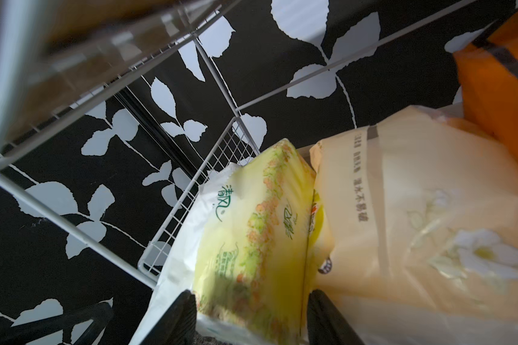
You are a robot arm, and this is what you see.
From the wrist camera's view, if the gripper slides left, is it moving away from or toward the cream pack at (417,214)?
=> away from
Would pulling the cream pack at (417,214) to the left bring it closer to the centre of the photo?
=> yes
